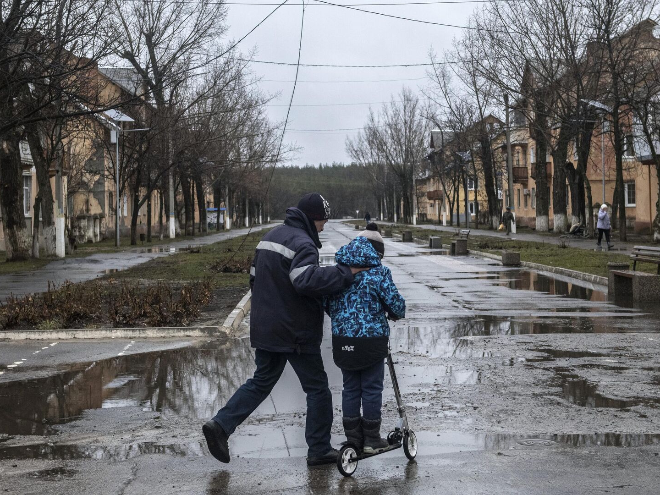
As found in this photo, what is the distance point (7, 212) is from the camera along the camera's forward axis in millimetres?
29469

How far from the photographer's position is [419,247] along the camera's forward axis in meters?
41.1

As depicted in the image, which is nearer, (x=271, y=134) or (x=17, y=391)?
(x=17, y=391)

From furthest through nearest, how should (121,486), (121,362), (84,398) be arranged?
(121,362) → (84,398) → (121,486)

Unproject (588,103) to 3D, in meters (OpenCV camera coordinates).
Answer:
(11.49, -6.42, 38.14)

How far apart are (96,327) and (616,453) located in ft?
27.5

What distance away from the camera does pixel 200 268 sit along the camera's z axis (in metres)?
25.1

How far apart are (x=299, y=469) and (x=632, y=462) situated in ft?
7.26

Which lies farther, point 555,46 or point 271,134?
point 271,134

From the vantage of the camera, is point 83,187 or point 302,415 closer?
point 302,415

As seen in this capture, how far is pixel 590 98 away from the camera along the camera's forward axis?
131 feet

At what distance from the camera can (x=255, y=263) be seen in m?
5.86

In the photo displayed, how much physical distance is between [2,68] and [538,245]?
2348cm

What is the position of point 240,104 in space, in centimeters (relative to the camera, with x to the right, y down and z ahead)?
(-609, -969, 5770)

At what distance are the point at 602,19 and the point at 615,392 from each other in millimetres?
31502

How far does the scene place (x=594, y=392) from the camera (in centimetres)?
798

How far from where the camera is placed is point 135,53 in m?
43.2

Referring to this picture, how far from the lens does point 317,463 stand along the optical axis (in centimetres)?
569

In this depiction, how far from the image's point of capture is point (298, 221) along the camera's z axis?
5.87 meters

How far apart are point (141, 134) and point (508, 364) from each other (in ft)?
126

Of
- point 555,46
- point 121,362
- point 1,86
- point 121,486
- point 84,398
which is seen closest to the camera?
point 121,486

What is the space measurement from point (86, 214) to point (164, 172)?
43.8ft

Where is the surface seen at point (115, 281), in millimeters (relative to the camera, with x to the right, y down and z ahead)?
(-5173, 823, 20416)
